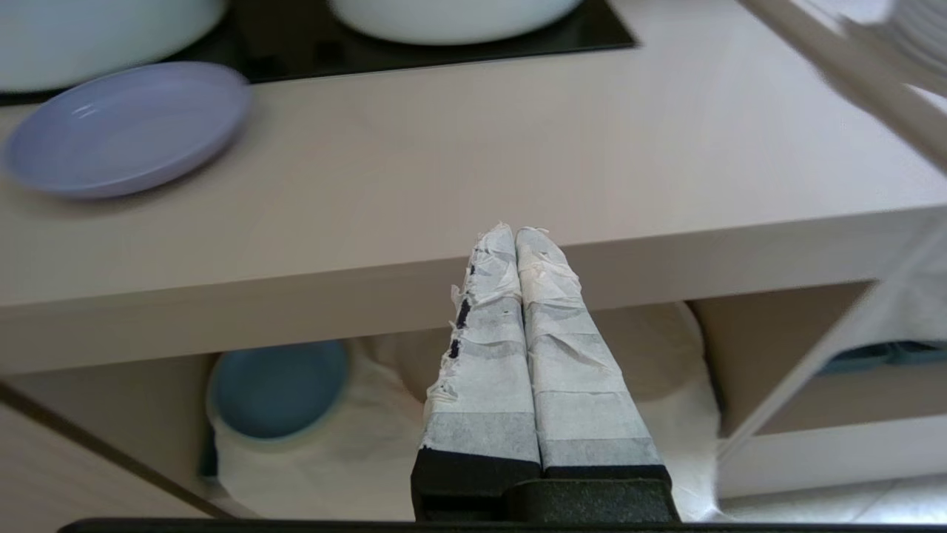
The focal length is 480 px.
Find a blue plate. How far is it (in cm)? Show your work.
Pixel: (277, 386)
Endpoints: (211, 399), (345, 384)
Apparent size = sqrt((345 - 211)^2 + (399 - 384)^2) = 135 px
Physical size ≈ 19.6 cm
Distance = focal length * physical size / apparent size = 480 * 19.6 / 135 = 69.7 cm
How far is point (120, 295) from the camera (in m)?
0.323
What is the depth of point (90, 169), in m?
0.399
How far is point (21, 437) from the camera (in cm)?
46.0
